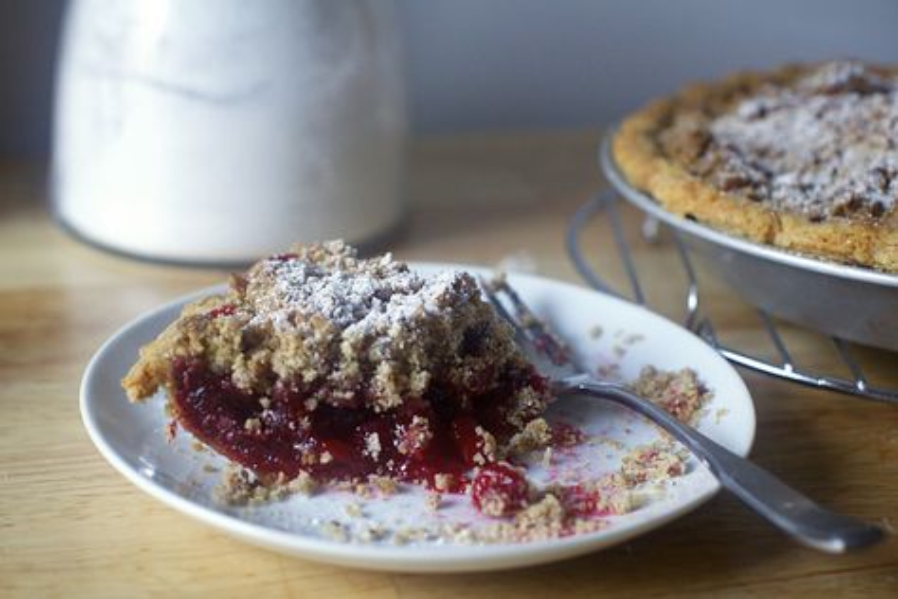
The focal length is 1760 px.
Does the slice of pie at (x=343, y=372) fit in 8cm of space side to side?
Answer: yes
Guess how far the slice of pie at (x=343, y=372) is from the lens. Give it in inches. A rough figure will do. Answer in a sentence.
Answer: From the viewpoint of this photo, the slice of pie at (x=343, y=372) is 19in away.
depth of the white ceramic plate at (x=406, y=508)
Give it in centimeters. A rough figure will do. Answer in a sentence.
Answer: In camera coordinates, the white ceramic plate at (x=406, y=508) has a depth of 48cm.
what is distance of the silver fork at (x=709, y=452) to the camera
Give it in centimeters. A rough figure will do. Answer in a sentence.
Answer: The distance from the camera to the silver fork at (x=709, y=452) is 47cm.
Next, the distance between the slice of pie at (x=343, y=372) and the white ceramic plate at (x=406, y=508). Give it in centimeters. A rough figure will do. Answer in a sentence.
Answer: As the crow flies, the slice of pie at (x=343, y=372) to the white ceramic plate at (x=406, y=508) is 4cm.
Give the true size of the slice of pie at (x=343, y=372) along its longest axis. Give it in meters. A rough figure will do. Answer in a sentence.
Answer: The length of the slice of pie at (x=343, y=372) is about 0.11m.
